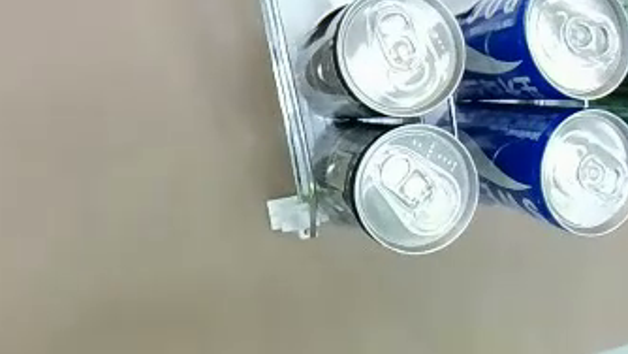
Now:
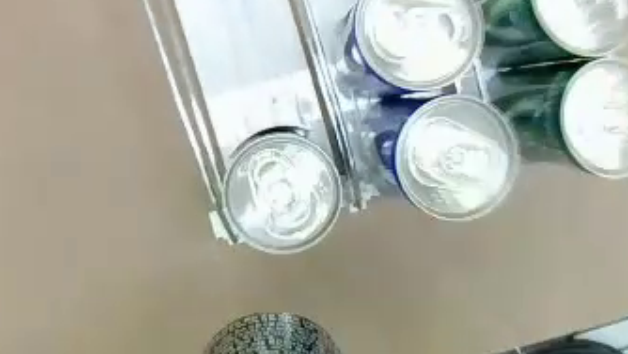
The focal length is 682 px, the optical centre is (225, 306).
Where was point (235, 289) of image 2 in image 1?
[282, 288]
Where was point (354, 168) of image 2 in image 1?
hidden
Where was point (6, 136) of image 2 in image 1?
[39, 96]
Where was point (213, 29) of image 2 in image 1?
[294, 5]
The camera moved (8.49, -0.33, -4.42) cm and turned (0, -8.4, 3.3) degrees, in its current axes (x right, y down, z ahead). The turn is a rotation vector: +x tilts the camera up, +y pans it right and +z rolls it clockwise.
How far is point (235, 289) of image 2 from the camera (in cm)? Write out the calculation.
In image 1: (282, 288)
Lens distortion: small
With the camera's turn undone = (282, 288) rotated by (0, 8.4, -3.3) degrees = (383, 281)
Parallax in x = 383 − 235 = 148 px
Pixels from centre = 383 − 225 = 158 px
Depth = (focal length × move right − pixels from centre × move ahead) ÷ parallax = (682 × 8.49 − 158 × (-4.42)) ÷ 148 = (5790.18 − (-698.36)) ÷ 148 = 6488.54 ÷ 148 = 43.8 cm
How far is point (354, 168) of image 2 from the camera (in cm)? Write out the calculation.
In image 1: hidden, so can't triangulate
Depth ≈ 39.7 cm
